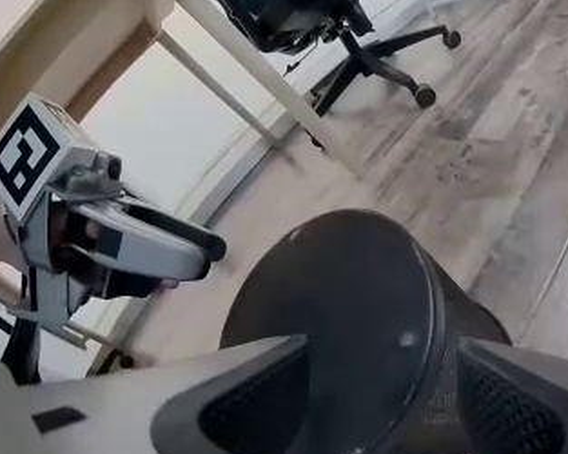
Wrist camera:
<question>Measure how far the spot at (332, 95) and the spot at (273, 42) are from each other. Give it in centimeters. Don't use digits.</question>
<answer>Twenty-seven centimetres</answer>
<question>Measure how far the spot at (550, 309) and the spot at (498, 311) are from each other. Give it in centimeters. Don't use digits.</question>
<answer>Seven centimetres</answer>
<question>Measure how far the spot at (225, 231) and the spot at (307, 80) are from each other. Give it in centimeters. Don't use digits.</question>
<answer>Ninety-five centimetres</answer>
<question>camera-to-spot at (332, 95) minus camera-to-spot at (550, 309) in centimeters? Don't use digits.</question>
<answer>Sixty-six centimetres</answer>
